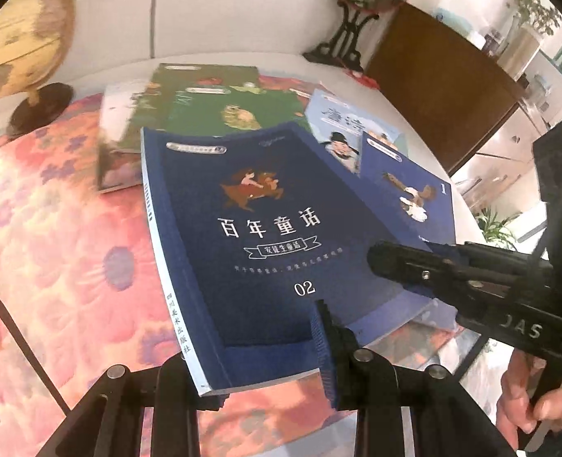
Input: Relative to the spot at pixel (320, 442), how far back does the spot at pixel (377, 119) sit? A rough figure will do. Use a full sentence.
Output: The range offset of the spot at pixel (377, 119) beyond the spot at pixel (320, 442) is 0.21 m.
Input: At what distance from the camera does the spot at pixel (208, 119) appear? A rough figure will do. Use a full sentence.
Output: Measured from the camera, the spot at pixel (208, 119) is 0.25 m away.
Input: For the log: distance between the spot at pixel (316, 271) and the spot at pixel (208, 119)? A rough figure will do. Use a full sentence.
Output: Taking depth into account, the spot at pixel (316, 271) and the spot at pixel (208, 119) are 0.21 m apart.
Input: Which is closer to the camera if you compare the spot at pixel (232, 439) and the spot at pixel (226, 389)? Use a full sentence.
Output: For the spot at pixel (232, 439) versus the spot at pixel (226, 389), closer to the camera is the spot at pixel (226, 389).
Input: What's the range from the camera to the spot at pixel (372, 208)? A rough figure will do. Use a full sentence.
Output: As far as I can tell, the spot at pixel (372, 208) is 0.17 m from the camera.
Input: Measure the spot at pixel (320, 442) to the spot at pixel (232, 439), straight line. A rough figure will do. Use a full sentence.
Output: The segment joining the spot at pixel (320, 442) and the spot at pixel (232, 439) has a length of 0.07 m.
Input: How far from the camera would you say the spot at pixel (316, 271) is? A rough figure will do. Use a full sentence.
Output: The distance from the camera to the spot at pixel (316, 271) comes out to 0.14 m.
